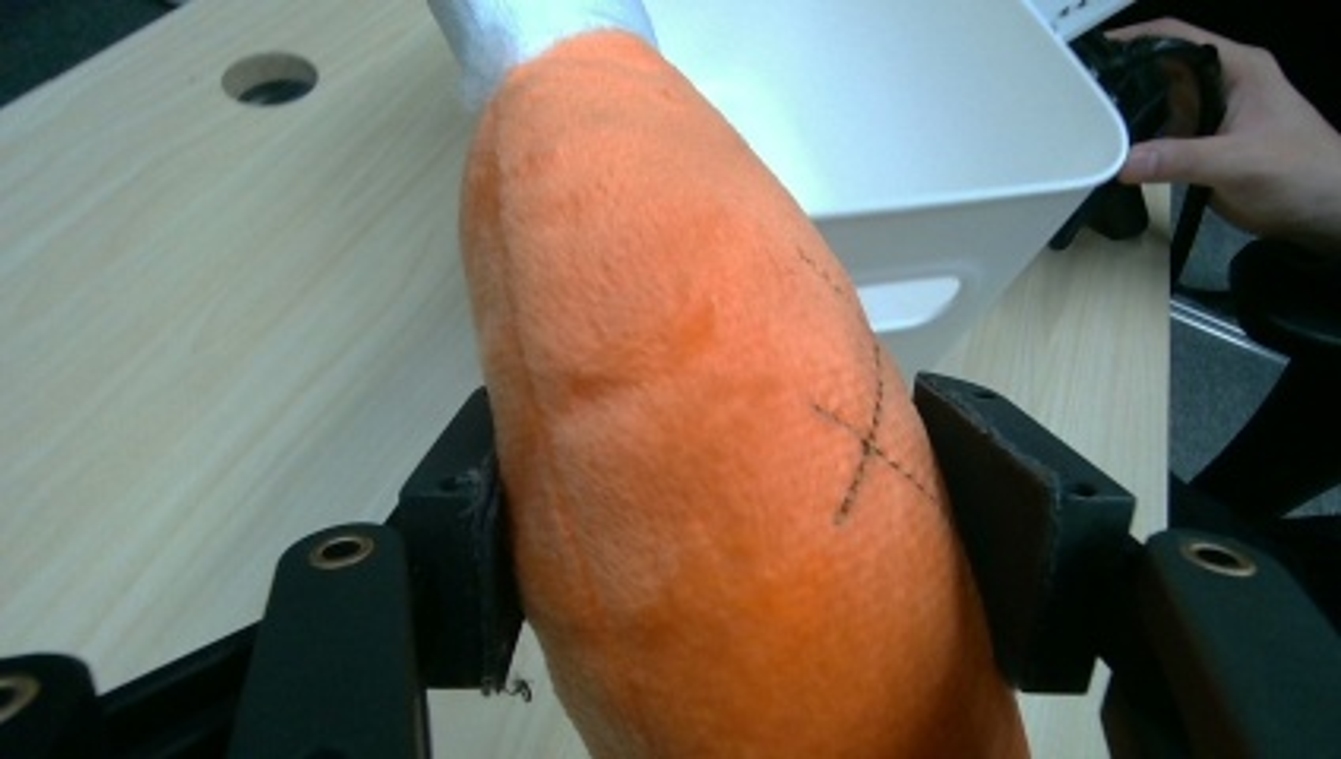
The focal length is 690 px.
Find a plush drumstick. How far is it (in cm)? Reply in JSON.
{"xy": [697, 412], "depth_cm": 6.9}
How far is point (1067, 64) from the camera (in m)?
0.228
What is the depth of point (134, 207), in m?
0.324
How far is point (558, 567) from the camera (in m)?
0.072
